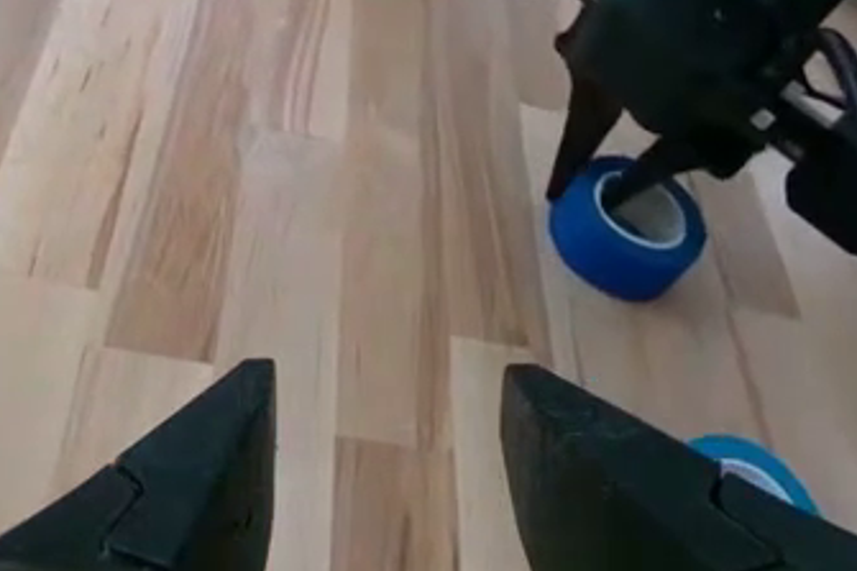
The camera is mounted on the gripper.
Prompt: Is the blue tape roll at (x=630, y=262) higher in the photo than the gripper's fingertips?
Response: Yes

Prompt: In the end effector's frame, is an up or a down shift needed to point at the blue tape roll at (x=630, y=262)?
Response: Down

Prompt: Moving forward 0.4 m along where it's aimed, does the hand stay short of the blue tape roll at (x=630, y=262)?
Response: No

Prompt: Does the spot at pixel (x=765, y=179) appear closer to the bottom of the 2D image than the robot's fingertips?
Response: No

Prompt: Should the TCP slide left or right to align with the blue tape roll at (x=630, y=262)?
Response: Right

